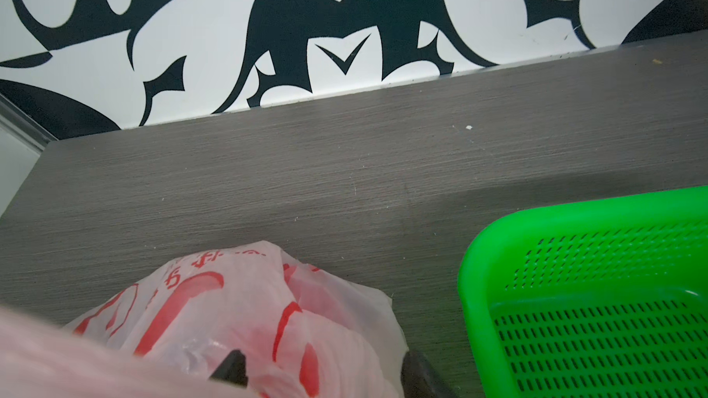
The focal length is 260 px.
How far would the fingers have to move in a straight line to touch the green basket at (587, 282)? No need to be exact.
Answer:
Measured at the fingertips, my distance to the green basket is 26 cm.
